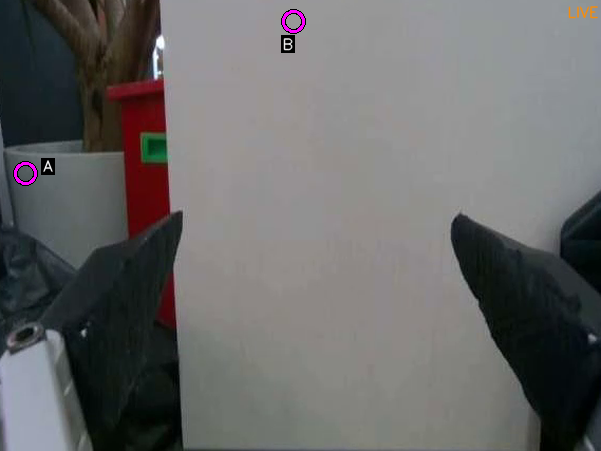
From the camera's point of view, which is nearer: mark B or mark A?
mark B
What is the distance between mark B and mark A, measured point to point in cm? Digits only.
57.4
